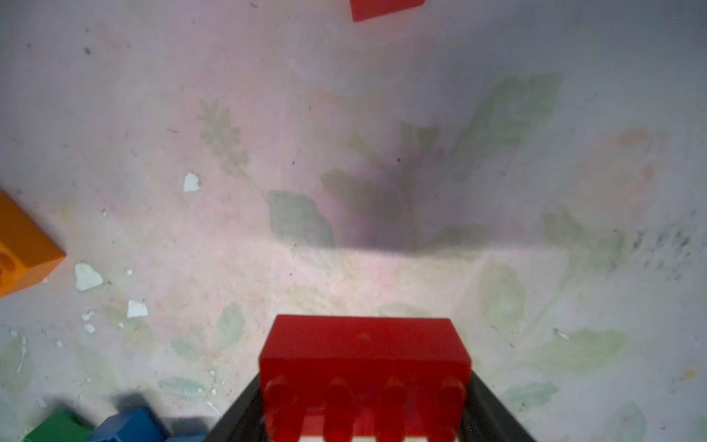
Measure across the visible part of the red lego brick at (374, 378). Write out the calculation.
Real size ~ 6.0 cm
Edge pixels: (260, 378), (470, 378)
Size in the image = 470 - 260 = 210 px
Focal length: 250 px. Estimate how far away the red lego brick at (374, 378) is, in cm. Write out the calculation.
Depth = focal length * real size / size in the image = 250 * 6.0 / 210 = 7.1 cm
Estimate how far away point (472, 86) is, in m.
0.117
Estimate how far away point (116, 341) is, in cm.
17.3
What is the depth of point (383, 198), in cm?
13.4
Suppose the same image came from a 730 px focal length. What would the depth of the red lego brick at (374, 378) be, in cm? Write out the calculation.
Depth = focal length * real size / size in the image = 730 * 6.0 / 210 = 20.9 cm
